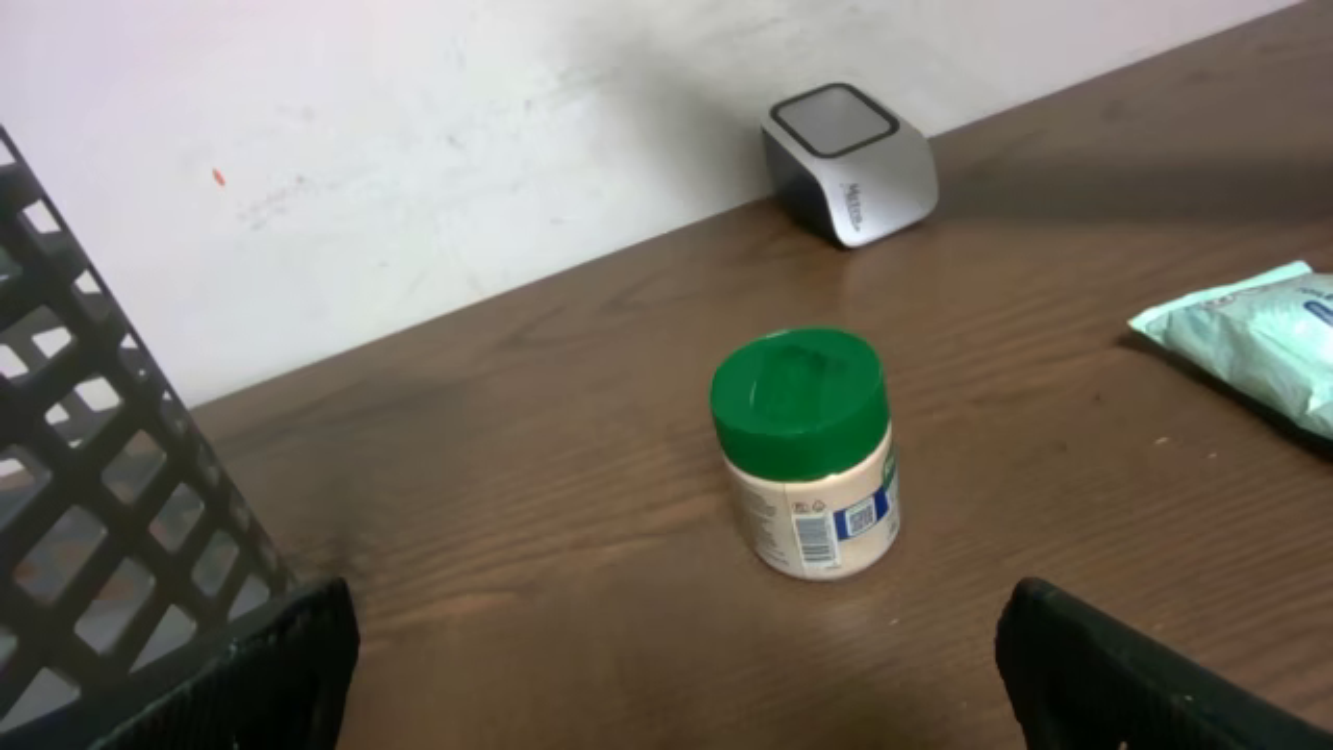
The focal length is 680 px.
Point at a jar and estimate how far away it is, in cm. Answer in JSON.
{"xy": [798, 398], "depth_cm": 24.7}
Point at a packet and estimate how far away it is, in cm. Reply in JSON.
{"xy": [1246, 330], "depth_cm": 27.8}
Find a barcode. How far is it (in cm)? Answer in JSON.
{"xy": [813, 528], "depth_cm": 25.7}
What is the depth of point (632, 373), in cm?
44.4
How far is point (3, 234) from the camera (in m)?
0.185
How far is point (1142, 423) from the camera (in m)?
0.298
